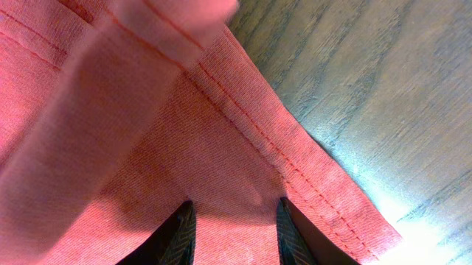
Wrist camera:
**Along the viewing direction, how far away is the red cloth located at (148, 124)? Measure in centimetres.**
Roughly 8.5 centimetres.

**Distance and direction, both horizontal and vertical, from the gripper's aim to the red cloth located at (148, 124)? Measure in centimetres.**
Left by 3.0 centimetres; up by 3.8 centimetres.

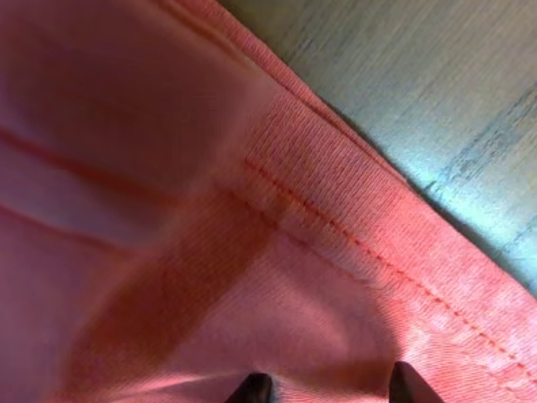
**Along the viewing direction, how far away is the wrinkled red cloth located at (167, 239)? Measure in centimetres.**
Roughly 7.6 centimetres.

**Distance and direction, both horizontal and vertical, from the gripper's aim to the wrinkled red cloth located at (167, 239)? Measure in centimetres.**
Left by 2.7 centimetres; up by 3.9 centimetres.

